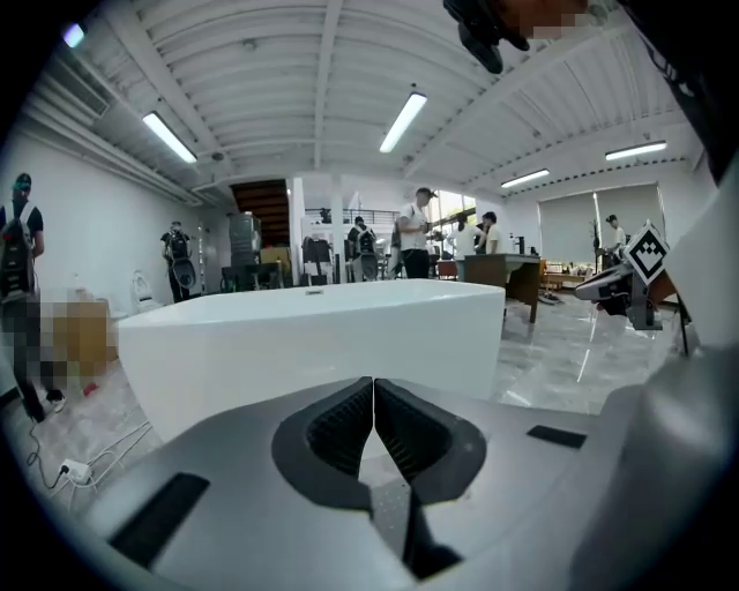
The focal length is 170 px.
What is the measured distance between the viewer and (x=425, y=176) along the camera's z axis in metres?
3.476

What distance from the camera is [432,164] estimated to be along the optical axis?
3.073 metres

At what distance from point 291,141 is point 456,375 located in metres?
3.169

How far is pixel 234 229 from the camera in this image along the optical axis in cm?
278.0

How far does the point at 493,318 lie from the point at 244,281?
3.537 m

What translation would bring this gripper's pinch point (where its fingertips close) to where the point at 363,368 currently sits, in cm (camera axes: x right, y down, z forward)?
(-2.9, 14.0, 31.4)

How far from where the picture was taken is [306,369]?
15.19 inches

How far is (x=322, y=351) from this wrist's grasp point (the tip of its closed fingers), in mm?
317

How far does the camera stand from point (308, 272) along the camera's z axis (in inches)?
106.95

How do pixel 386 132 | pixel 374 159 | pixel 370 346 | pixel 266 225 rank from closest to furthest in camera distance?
pixel 370 346, pixel 386 132, pixel 374 159, pixel 266 225

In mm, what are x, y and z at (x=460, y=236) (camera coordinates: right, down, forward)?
(1423, -919, 2552)

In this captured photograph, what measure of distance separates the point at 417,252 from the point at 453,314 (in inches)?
61.87

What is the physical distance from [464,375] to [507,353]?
852mm

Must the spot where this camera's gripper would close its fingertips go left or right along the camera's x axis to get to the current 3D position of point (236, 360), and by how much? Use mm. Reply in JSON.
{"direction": "left", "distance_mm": 326}

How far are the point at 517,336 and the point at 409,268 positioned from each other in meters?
1.335

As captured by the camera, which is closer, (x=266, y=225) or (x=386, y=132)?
(x=386, y=132)

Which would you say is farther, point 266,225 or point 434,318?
point 266,225

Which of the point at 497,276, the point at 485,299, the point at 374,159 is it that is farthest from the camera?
the point at 374,159

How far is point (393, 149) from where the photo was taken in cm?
261.5

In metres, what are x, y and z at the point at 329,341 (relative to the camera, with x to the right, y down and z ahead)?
(-0.097, 0.111, 0.391)

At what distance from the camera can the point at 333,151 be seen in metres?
2.593

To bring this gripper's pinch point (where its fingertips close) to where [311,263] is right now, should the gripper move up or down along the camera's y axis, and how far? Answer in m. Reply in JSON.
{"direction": "up", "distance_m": 0.533}

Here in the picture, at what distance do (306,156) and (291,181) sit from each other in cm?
66.8

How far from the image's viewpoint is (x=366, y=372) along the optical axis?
0.428 meters

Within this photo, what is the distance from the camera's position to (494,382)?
78.2 cm

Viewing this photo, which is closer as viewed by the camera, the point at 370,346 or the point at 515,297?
the point at 370,346

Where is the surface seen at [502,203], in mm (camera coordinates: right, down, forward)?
(4011, -2739, 4242)
